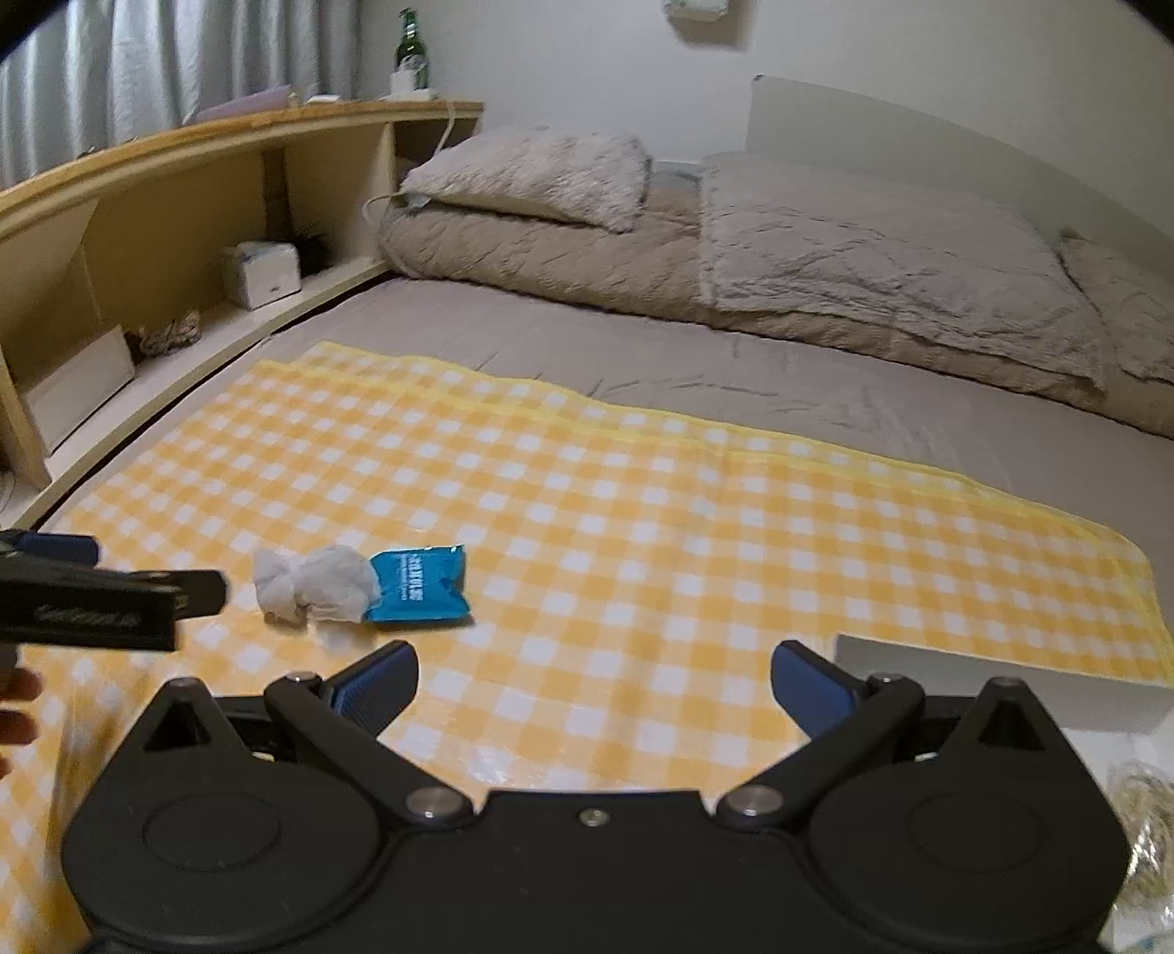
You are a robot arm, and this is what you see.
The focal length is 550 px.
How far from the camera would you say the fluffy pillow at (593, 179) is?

72.2 centimetres.

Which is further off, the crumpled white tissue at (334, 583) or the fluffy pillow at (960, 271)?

The fluffy pillow.

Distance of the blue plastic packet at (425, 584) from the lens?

31.9 centimetres.

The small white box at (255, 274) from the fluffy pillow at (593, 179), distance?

52.1 centimetres.

